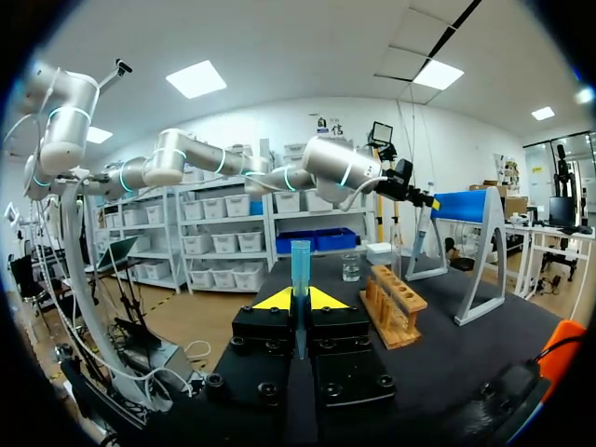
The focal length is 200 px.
which one is more distant the point at (338,285) or the point at (322,253)

point at (322,253)

distance from camera to the point at (331,242), in metres? Roughly is fine. Just the number.

2.0

Depth reading at the point at (435,303), in metres? Roughly is fine. Just the number.

0.4

